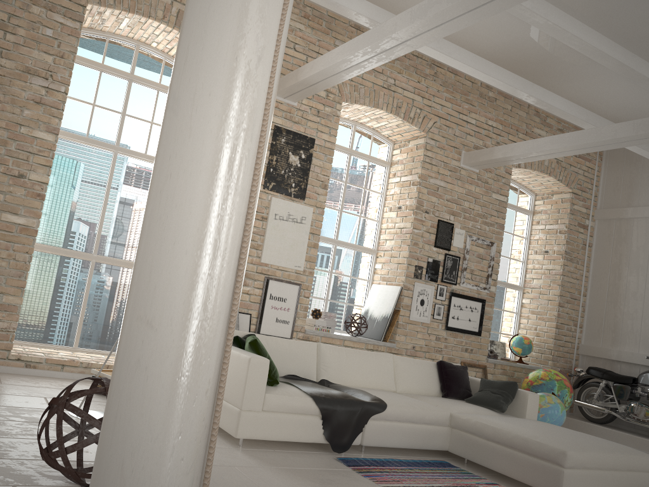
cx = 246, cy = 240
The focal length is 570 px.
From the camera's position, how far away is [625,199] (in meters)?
9.06

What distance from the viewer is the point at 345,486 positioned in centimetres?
368

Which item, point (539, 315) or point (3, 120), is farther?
point (539, 315)

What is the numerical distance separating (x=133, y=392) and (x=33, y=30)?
5310mm

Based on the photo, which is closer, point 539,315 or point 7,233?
point 7,233

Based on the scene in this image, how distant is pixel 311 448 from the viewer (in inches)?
179

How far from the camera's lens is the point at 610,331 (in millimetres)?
8852

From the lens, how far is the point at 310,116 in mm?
6909

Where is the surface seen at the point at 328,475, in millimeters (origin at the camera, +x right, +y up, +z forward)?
(557, -1598, 3839)

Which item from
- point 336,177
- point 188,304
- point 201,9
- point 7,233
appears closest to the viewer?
point 188,304

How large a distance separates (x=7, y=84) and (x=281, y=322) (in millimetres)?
3862

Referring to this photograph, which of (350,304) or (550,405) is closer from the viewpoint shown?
(550,405)

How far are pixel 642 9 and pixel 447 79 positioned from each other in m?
2.43

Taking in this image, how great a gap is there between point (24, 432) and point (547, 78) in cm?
777

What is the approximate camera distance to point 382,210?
8216mm

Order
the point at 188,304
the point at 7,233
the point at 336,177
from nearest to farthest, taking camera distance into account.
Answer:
the point at 188,304, the point at 7,233, the point at 336,177

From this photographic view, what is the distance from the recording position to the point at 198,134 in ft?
3.75

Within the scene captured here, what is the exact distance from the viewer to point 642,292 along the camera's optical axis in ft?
28.1

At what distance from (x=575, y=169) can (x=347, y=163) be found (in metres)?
4.11

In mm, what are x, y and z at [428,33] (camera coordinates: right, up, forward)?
(1504, 1712, 4682)

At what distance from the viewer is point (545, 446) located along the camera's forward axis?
4.23 meters

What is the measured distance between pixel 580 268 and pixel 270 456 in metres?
7.45

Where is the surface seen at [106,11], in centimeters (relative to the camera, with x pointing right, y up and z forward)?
(-147, 240, 590)
